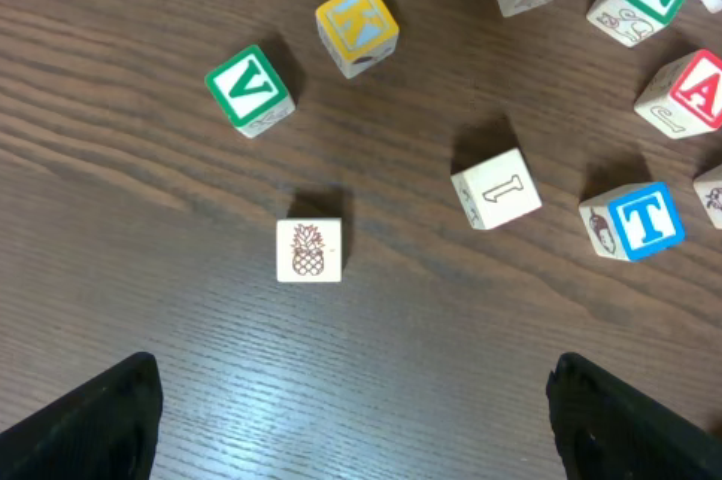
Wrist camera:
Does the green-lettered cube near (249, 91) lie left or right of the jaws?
left
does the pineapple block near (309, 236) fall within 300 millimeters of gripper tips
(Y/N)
Y
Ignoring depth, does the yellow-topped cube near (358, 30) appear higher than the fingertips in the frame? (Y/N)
Y
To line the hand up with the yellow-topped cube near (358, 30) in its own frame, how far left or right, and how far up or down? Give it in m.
0.004 meters right and 0.049 meters up
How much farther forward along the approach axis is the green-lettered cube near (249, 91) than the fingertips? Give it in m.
about 0.159 meters
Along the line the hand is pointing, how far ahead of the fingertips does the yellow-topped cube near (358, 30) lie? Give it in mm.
about 172 millimeters
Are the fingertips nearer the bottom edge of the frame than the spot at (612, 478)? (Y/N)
N
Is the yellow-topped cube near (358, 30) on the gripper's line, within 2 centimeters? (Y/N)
N
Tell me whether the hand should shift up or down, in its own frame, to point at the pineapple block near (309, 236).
down
